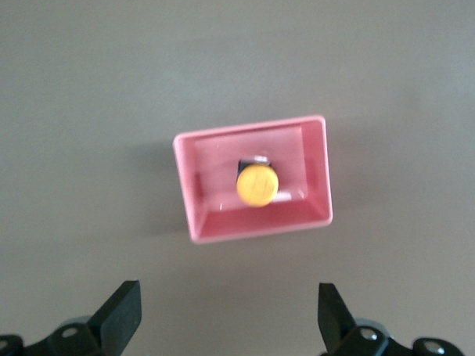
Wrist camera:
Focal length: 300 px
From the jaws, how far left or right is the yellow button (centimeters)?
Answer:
1.8 cm to the right
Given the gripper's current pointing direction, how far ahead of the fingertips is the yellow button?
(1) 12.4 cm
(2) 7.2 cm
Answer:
1
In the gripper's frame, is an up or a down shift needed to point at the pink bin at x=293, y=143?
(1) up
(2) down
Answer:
1
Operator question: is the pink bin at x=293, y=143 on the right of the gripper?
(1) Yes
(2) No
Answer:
1
